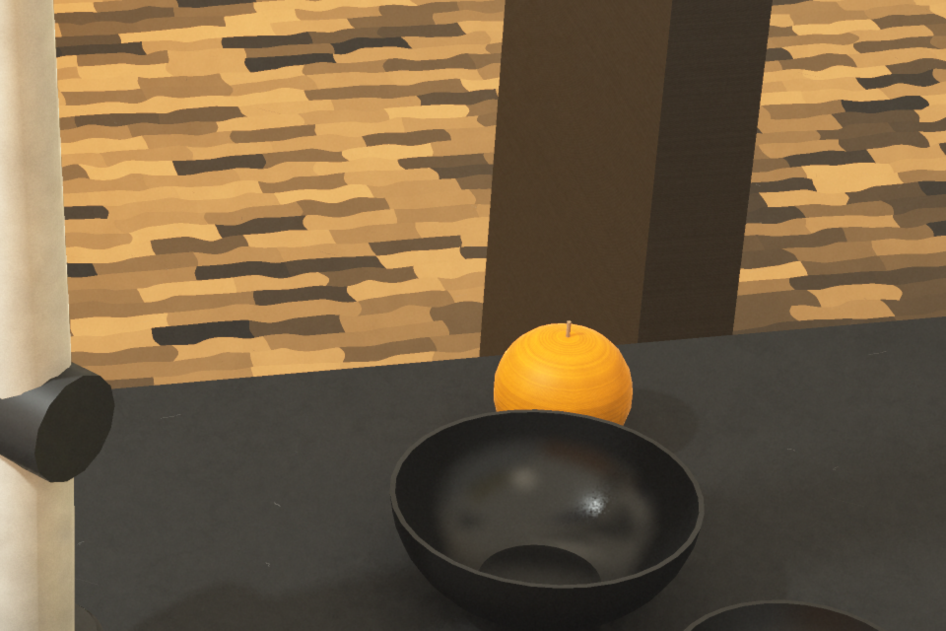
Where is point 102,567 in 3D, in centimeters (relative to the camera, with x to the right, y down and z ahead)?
(-20.9, 14.2, 183.2)

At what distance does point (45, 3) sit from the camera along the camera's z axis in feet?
4.95

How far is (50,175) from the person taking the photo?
1.56 metres

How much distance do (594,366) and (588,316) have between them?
1018 millimetres

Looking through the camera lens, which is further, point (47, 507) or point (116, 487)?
point (116, 487)

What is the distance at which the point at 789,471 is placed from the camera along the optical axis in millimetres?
1958

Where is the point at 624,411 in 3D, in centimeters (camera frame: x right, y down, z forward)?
(9.0, 5.7, 193.2)

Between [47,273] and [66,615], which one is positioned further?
[66,615]

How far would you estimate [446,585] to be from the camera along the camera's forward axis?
1.76 m

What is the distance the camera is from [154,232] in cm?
359.4

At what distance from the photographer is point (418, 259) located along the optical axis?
11.736 feet

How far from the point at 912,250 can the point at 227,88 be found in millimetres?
849

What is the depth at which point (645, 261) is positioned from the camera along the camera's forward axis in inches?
108.40

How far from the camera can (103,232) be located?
3.59m

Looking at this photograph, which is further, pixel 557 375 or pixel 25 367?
pixel 557 375

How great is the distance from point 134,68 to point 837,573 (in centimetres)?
219.5

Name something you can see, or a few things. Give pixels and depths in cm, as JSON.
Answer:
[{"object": "bowl", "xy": [545, 517], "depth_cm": 188.2}]

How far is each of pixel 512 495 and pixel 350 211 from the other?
179.7cm
